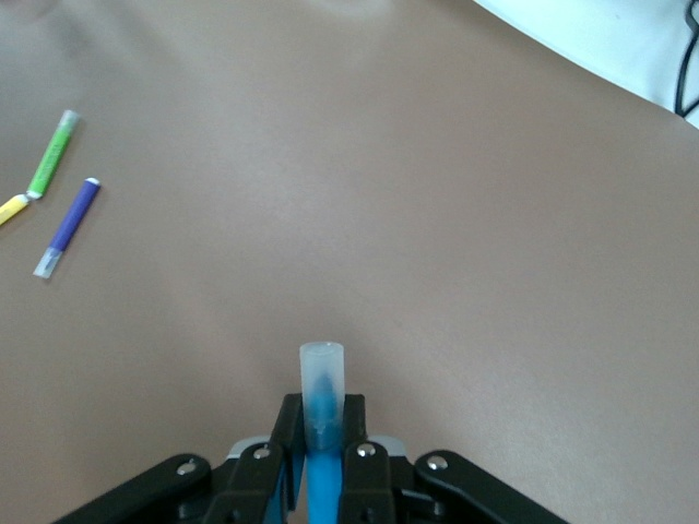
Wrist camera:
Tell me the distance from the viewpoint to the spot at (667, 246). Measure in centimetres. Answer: 35.0 cm
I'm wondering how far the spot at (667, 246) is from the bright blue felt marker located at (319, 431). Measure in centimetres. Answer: 34.9 cm
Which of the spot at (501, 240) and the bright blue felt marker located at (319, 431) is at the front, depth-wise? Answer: the bright blue felt marker located at (319, 431)
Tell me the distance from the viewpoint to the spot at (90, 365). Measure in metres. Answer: 0.439 m
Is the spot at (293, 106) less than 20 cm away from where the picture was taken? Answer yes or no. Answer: no
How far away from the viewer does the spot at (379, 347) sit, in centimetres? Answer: 37.6 cm
